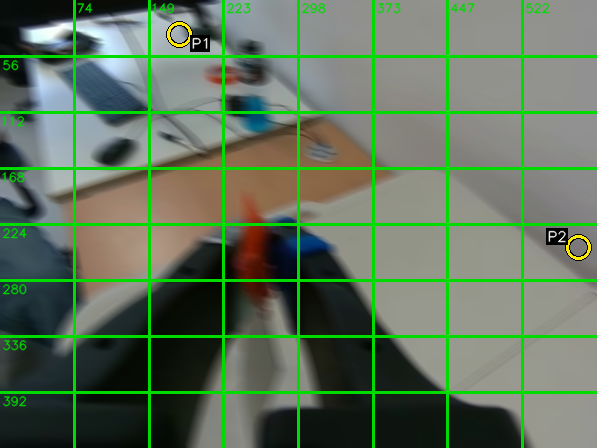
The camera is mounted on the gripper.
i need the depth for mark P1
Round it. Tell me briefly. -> Roughly 140 cm.
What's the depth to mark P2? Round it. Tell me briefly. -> Around 54 cm.
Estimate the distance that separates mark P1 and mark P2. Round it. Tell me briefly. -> roughly 146 cm
